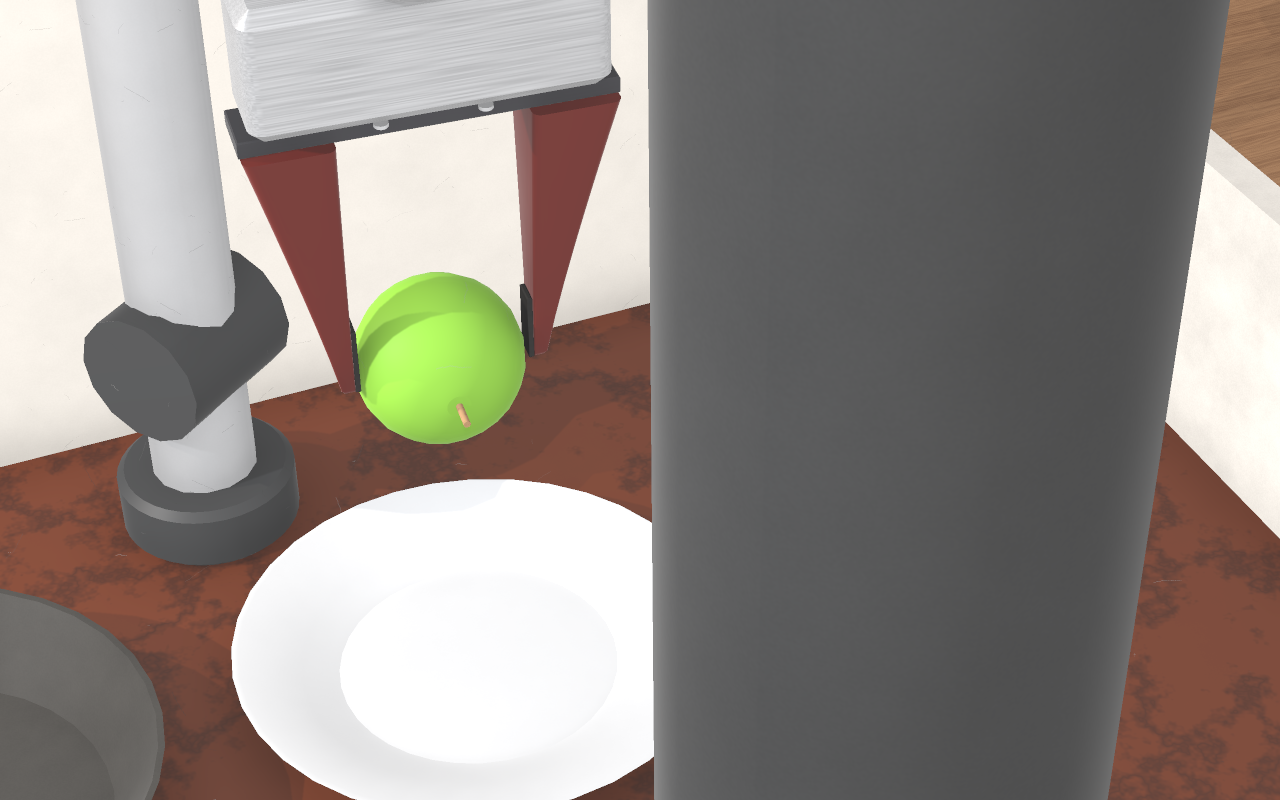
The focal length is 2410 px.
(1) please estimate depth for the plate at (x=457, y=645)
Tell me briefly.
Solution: 45.6 in, roughly.
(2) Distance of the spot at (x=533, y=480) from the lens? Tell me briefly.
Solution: About 49.7 in.
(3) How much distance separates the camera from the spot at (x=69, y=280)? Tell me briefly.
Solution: Approximately 48.2 in.
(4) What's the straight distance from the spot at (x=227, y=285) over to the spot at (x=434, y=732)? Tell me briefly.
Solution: They're about 9.2 in apart.
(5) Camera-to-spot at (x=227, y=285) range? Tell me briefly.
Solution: Around 45.1 in.
